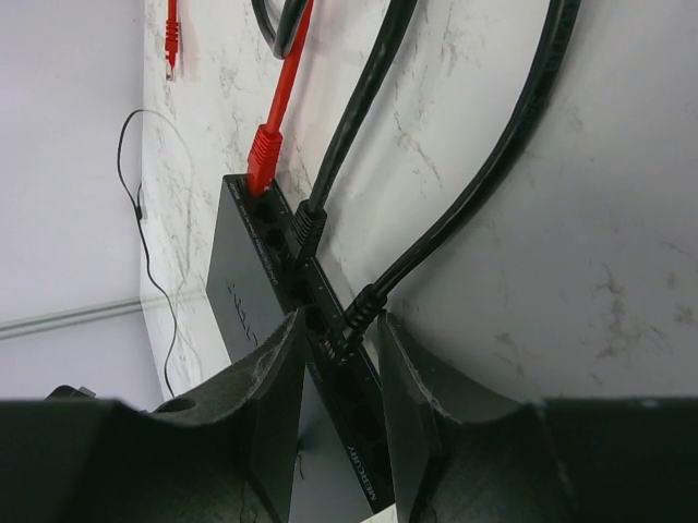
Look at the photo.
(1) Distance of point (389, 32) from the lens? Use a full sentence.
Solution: Point (389, 32) sits 116 millimetres from the camera.
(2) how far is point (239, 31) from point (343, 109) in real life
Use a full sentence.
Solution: The vector from point (343, 109) to point (239, 31) has a length of 111 millimetres.
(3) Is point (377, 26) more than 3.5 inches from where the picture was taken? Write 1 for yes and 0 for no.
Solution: 1
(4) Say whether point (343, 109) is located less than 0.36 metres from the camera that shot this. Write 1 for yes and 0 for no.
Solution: 1
